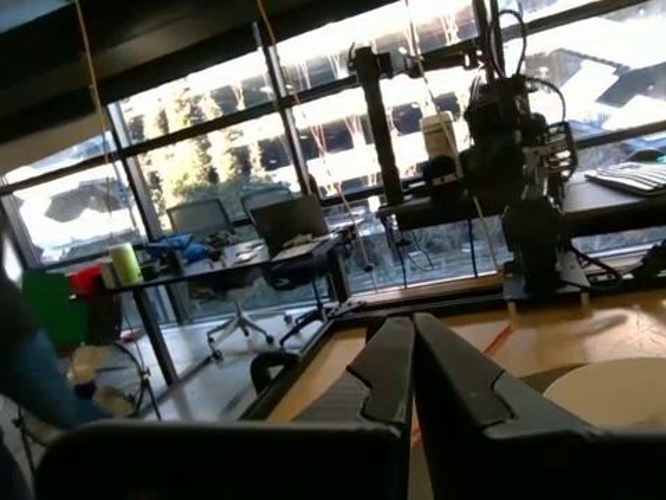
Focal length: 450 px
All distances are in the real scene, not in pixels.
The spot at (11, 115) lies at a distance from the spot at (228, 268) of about two hundred ninety-eight centimetres.
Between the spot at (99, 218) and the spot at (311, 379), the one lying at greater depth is the spot at (99, 218).
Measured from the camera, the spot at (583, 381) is thirty-seven centimetres away.
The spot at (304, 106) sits three hundred forty centimetres from the camera.
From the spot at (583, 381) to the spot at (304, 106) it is three hundred twenty-eight centimetres.
